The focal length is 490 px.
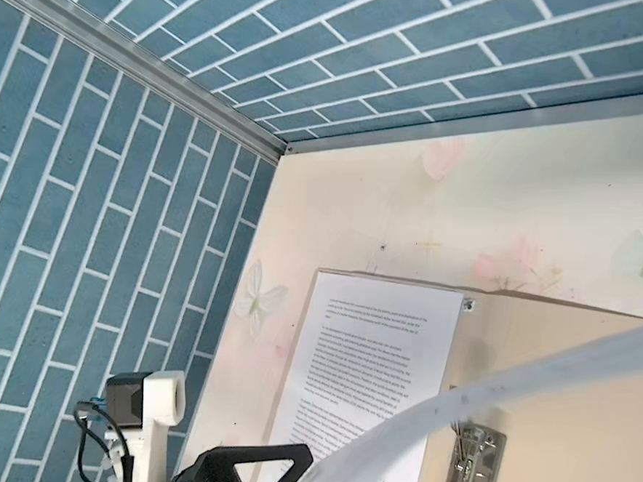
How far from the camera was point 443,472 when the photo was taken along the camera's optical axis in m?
0.41

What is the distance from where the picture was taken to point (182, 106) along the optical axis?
723mm

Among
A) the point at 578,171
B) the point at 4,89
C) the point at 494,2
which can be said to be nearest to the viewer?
the point at 494,2

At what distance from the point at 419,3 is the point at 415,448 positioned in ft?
1.18

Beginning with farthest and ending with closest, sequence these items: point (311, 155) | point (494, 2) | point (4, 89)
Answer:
point (311, 155) → point (4, 89) → point (494, 2)

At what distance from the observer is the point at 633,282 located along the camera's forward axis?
1.217ft

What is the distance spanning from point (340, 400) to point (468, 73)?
33.6 centimetres

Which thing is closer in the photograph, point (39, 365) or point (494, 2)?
point (494, 2)

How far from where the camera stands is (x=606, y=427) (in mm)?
346

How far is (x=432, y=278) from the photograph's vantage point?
0.49 metres

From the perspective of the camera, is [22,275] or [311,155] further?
[311,155]

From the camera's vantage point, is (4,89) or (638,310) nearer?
(638,310)

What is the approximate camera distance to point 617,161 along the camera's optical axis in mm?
411

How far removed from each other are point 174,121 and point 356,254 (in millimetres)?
342

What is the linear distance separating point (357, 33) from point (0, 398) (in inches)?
23.18

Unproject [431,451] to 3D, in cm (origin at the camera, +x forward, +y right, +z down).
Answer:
(43.0, 9.6, 17.4)

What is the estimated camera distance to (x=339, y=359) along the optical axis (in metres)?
0.54

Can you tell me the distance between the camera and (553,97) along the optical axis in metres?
0.48

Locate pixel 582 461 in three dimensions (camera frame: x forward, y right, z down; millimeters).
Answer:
(347, 182, 145)

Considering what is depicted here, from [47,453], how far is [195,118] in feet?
1.60

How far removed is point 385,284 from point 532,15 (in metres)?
0.27

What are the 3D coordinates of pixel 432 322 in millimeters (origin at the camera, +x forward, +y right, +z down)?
(474, 105, 75)

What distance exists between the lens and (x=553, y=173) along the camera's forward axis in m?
0.45
